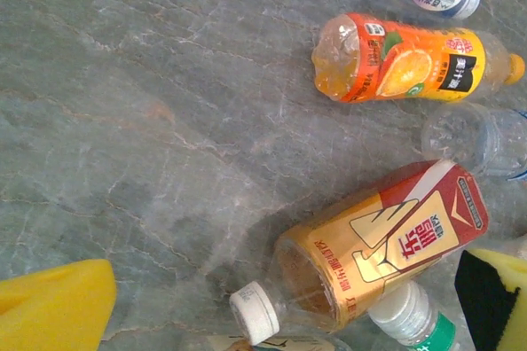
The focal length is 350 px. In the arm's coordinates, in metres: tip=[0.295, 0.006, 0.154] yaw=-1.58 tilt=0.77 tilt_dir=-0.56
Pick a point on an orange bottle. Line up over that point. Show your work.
Orange bottle: at (367, 58)
Where the gripper would land: (185, 232)
Offset right in the picture ≈ 0.103 m
Offset up in the picture ≈ 0.111 m
Picture right, in the arm's axes = (cos(yaw), sin(yaw)) = (cos(-1.58), sin(-1.58)) = (-0.009, -1.000)
Picture up, in the arm's axes = (-sin(yaw), cos(yaw)) = (1.000, -0.009)
Move = offset right × picture right + offset up × picture up = 0.103 × (-0.009, -1.000) + 0.111 × (1.000, -0.009) = (0.110, -0.104) m
Goal = tip + move = (0.295, 0.006) + (0.110, -0.104) = (0.405, -0.098) m
Distance to move = √(0.110² + (-0.104)²) = 0.151 m
Lined up to begin with (within 0.02 m)? 0.151 ≥ 0.02, so no
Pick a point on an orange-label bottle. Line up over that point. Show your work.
Orange-label bottle: at (406, 60)
Where the gripper would land: (185, 232)
Offset right in the picture ≈ 0.137 m
Offset up in the picture ≈ 0.114 m
Picture right, in the arm's axes = (cos(yaw), sin(yaw)) = (cos(-1.58), sin(-1.58)) = (-0.009, -1.000)
Picture up, in the arm's axes = (-sin(yaw), cos(yaw)) = (1.000, -0.009)
Move = offset right × picture right + offset up × picture up = 0.137 × (-0.009, -1.000) + 0.114 × (1.000, -0.009) = (0.113, -0.138) m
Goal = tip + move = (0.295, 0.006) + (0.113, -0.138) = (0.408, -0.132) m
Distance to move = √(0.113² + (-0.138)²) = 0.178 m
Lined up to begin with (within 0.02 m)? 0.178 ≥ 0.02, so no
